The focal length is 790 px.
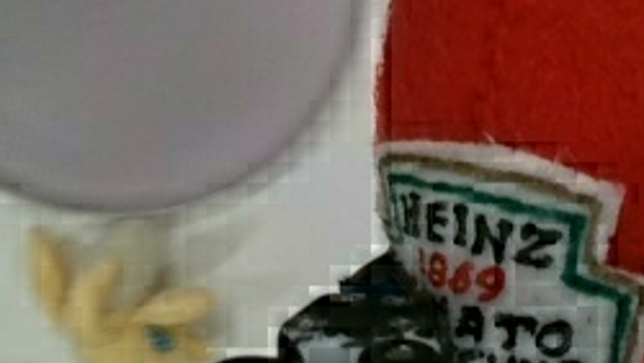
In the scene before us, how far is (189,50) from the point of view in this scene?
416 mm

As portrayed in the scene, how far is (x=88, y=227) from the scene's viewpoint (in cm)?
43.9

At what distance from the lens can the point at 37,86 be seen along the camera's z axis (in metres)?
0.424

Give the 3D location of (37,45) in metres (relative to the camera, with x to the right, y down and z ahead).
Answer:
(-0.145, -0.070, 0.421)

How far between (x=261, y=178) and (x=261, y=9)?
0.089 metres

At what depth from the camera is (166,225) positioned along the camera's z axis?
0.434 m

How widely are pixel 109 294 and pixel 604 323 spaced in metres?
0.340

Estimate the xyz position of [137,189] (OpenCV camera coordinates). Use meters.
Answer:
(-0.095, 0.004, 0.426)

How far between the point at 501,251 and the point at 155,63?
319 mm

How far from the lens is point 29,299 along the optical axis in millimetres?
446

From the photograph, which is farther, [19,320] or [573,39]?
[19,320]

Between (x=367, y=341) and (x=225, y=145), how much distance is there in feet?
1.026

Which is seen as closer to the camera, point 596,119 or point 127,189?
point 596,119

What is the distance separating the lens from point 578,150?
12.1 centimetres

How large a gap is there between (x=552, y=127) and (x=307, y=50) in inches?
11.94

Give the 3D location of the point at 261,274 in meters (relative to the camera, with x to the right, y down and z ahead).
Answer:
(-0.031, 0.049, 0.429)

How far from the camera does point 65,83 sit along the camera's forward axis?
1.385 feet

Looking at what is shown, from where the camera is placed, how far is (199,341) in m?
0.430

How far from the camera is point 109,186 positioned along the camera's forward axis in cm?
42.7

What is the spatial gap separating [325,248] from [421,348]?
1.024ft
